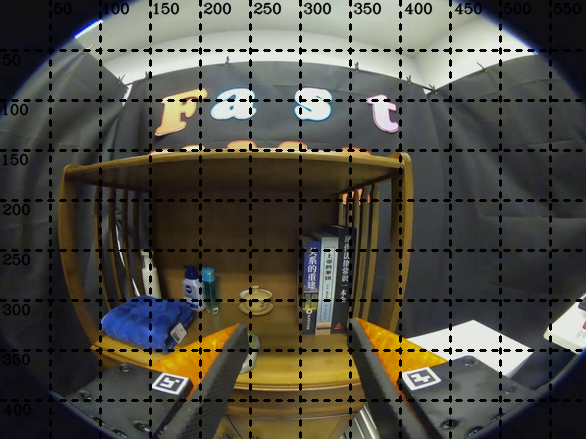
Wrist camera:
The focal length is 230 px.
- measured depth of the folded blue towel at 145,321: 35 cm.
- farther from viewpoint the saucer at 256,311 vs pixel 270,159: The saucer at 256,311.
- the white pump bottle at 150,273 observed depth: 51 cm.
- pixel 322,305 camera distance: 45 cm.
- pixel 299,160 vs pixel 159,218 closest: Pixel 299,160.
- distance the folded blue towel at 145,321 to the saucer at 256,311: 29 cm.
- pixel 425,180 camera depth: 106 cm.
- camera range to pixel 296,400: 26 cm.
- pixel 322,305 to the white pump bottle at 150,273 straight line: 46 cm.
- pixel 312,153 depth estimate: 27 cm.
